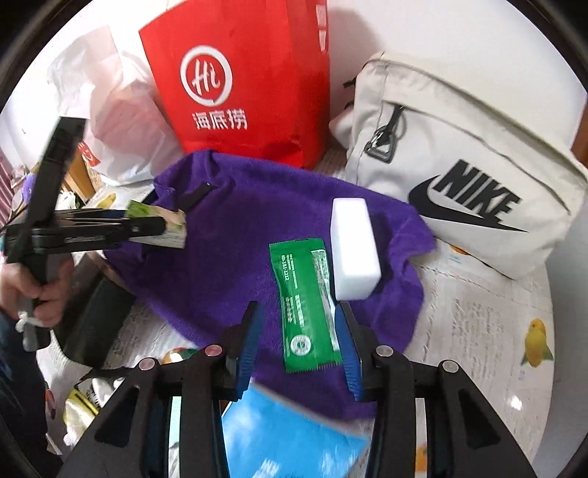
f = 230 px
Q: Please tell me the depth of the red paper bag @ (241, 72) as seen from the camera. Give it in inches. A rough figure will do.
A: Approx. 7 inches
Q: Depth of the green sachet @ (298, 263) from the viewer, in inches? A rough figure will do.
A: Approx. 9 inches
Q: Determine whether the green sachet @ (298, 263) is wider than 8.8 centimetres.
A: No
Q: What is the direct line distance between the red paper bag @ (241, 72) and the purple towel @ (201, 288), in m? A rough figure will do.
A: Approx. 0.24 metres
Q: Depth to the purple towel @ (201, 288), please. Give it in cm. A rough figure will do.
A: Approx. 22 centimetres
